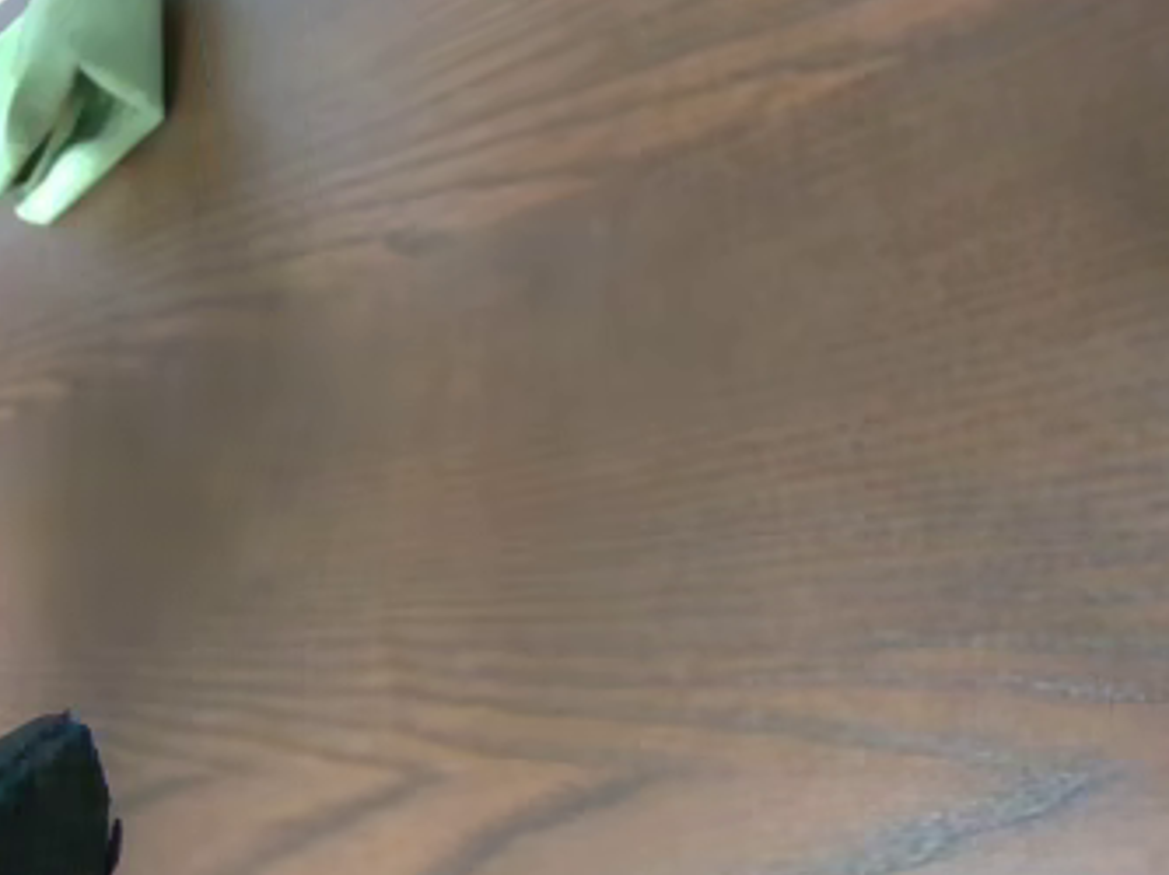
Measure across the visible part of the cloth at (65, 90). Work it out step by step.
Real size ≈ 8.4 cm
Edge pixels: (6, 28), (124, 153)
Apparent size = √((124 - 6)² + (153 - 28)²) = 172 px
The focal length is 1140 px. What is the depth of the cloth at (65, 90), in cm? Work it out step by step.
Depth = focal length × real size / apparent size = 1140 × 8.4 / 172 = 55.7 cm
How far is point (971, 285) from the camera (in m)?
0.267
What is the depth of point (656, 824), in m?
0.282
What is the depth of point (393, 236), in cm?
42.0
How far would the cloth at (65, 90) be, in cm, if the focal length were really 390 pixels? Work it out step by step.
Depth = focal length × real size / apparent size = 390 × 8.4 / 172 = 19.0 cm
